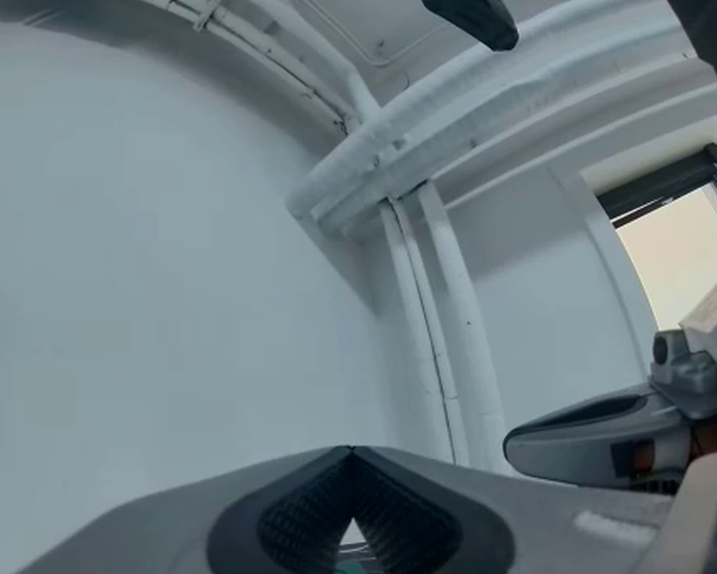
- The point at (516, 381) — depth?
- 81.4 cm
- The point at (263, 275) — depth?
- 81.9 cm
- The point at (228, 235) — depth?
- 76.9 cm
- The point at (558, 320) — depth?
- 77.9 cm
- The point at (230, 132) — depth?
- 96.4 cm
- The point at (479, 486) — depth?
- 5.9 cm
